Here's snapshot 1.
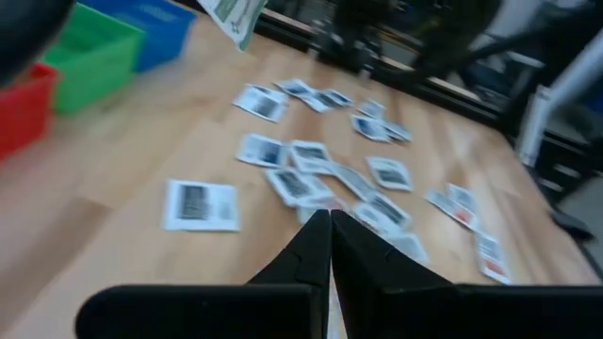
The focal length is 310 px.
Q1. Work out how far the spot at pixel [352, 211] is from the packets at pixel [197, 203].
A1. 0.146 meters

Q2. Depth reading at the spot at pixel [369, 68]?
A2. 0.578 meters

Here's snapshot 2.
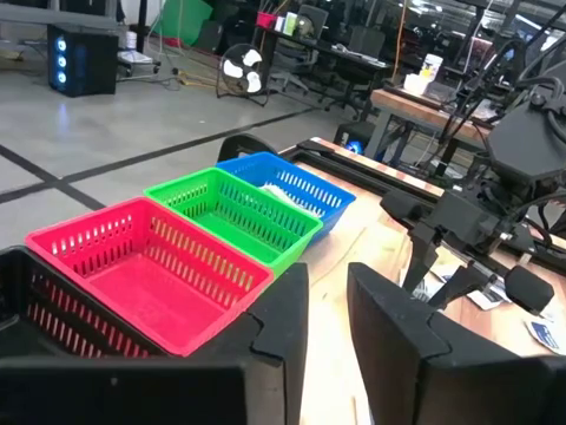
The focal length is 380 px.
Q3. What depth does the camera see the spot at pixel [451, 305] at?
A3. 0.437 meters

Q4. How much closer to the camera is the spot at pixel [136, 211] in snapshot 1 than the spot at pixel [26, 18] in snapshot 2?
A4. 2.660 meters

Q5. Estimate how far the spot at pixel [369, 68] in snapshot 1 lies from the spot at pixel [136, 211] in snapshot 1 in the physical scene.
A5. 0.487 meters

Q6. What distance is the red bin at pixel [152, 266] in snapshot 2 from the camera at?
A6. 0.362 meters

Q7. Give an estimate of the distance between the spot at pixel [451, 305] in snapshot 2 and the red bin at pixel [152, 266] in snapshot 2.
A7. 0.332 meters

